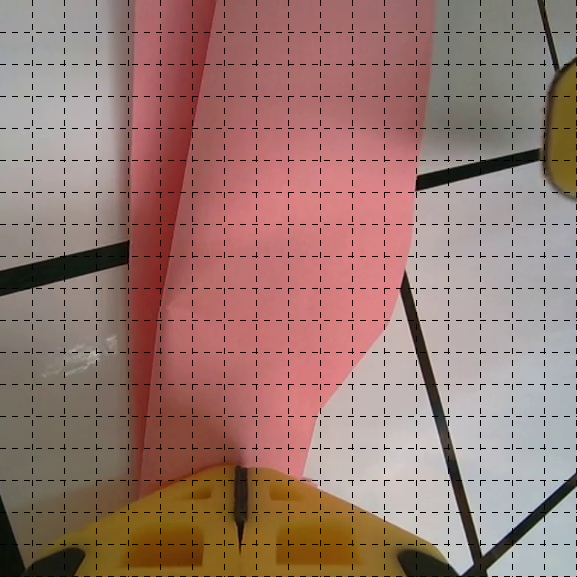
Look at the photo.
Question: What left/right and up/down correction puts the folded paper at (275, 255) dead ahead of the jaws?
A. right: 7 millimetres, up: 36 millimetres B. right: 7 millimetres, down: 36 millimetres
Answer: A. right: 7 millimetres, up: 36 millimetres

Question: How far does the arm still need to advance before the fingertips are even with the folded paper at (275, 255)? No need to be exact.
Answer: 30 millimetres

